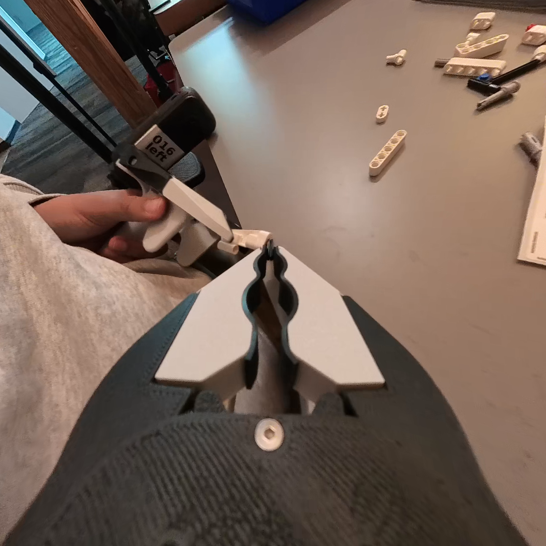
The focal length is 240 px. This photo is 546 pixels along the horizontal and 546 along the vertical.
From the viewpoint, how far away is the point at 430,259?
0.454 ft

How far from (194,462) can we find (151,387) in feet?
0.08

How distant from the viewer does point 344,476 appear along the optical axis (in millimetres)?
45

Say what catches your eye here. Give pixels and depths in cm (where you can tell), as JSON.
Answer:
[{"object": "small black pin", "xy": [270, 248]}, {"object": "grey table", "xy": [340, 200], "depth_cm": 17.5}, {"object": "small white beam", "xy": [251, 235], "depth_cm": 16.9}, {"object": "short white link", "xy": [382, 113], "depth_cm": 19.3}, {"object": "grey sleeve", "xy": [47, 292], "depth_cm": 11.6}, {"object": "instruction booklet", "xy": [539, 200], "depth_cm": 12.9}]

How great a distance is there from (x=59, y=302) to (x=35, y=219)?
6.9 cm

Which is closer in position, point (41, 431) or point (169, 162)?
point (41, 431)

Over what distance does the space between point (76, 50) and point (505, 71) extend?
1.82m

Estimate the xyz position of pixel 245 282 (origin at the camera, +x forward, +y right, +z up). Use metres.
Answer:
(0.101, -0.012, -0.004)

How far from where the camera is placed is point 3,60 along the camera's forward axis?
35.3cm

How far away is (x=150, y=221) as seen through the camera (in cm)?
18.8

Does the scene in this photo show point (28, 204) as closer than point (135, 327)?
No

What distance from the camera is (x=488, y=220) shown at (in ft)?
0.45

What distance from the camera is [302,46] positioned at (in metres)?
0.28

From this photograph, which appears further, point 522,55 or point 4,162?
point 4,162

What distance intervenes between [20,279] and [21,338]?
3.5 centimetres

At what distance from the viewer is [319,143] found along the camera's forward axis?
206mm

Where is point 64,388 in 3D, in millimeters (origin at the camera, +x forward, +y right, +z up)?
(99, -86, -47)

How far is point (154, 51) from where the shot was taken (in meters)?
1.64
